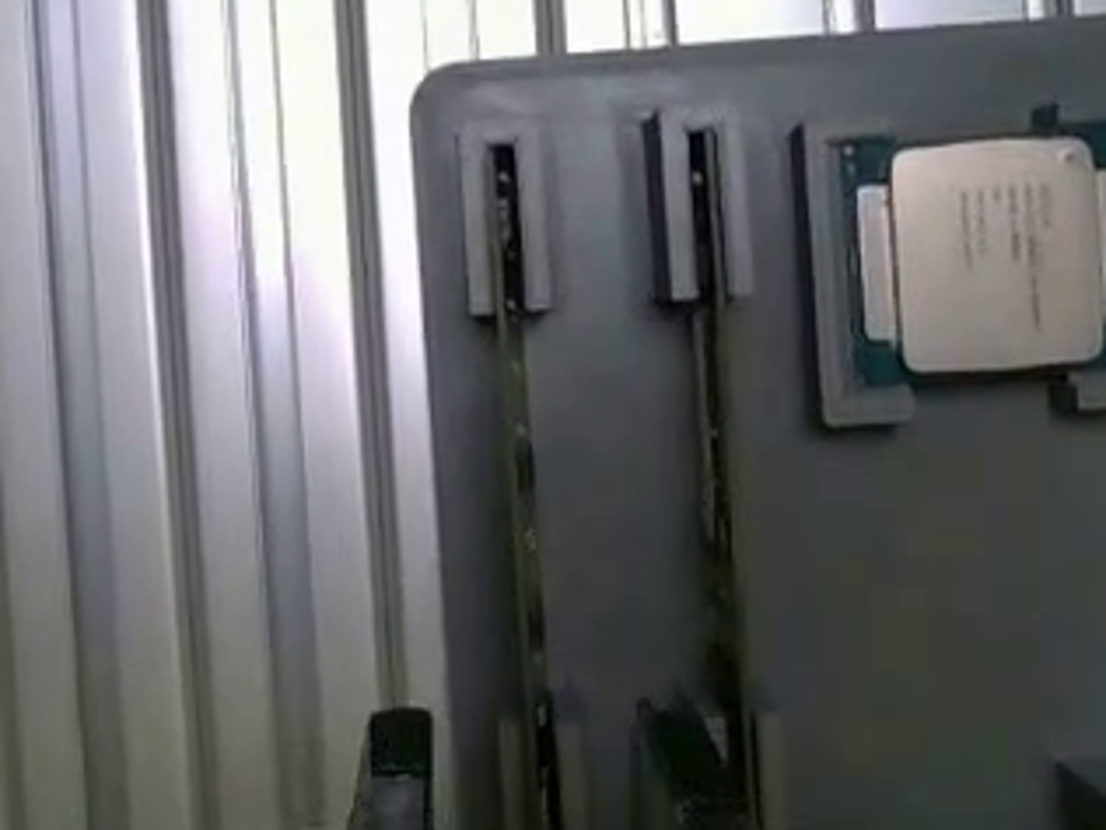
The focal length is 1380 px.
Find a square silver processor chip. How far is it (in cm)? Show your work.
Location: (1002, 271)
Opposite edges: (986, 142), (997, 370)
Span in pixels = √((997 − 986)² + (370 − 142)²) = 228 px
True span ≈ 4.2 cm
Depth = focal length × true span ÷ span in pixels = 1380 × 4.2 ÷ 228 = 25.4 cm
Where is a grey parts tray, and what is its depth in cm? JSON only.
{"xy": [1009, 579], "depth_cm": 26.5}
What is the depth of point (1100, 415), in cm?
26.4
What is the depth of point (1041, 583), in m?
0.265
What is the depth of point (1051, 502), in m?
0.264
